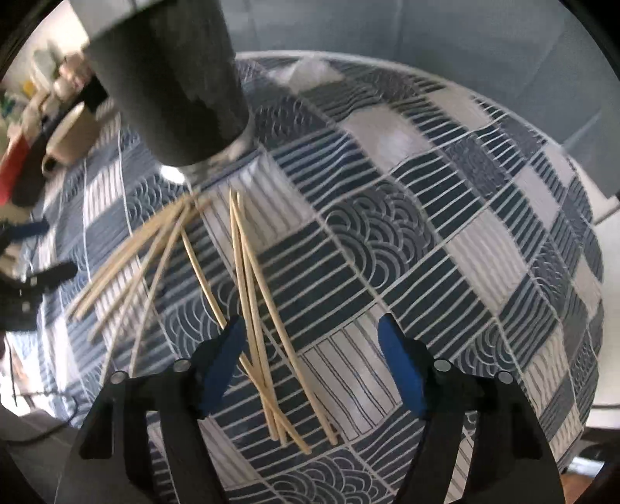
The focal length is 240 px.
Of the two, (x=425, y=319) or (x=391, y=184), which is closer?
(x=425, y=319)

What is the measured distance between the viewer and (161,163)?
18.5cm

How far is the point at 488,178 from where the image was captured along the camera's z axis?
0.18m

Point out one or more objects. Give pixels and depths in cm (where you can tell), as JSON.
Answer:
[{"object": "chopsticks", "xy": [252, 310], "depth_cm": 15.5}, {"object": "grey wall", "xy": [426, 30]}]

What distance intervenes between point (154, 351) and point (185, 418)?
0.444ft

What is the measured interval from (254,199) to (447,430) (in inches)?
7.34

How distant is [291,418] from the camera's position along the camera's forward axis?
0.438 feet

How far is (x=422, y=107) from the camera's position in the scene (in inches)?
8.48

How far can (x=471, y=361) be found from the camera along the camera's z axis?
0.14m

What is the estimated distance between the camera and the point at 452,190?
181 millimetres

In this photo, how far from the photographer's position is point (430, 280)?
158 mm

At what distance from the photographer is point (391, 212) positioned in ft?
0.57

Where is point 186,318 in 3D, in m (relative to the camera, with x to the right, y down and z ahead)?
(-0.091, 0.046, 0.156)

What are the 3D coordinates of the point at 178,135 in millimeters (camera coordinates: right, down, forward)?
(-103, -96, 149)

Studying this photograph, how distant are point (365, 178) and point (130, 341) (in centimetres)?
24.3

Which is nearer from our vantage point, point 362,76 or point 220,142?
point 220,142

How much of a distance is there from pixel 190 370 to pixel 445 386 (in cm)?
8.8

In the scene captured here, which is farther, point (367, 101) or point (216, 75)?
point (367, 101)
